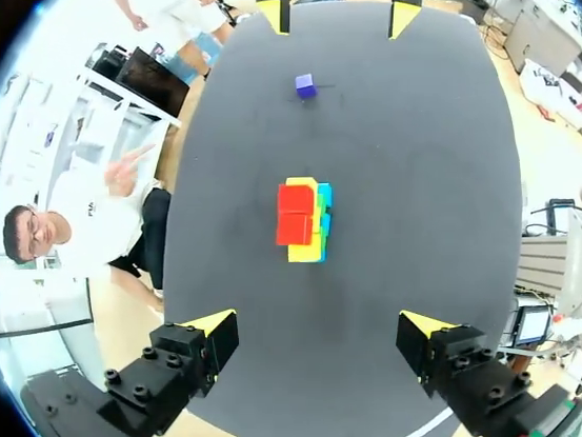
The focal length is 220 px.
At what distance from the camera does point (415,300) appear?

27.0 centimeters.

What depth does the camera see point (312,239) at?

24.3 centimeters.

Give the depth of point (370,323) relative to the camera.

28.8 centimeters.

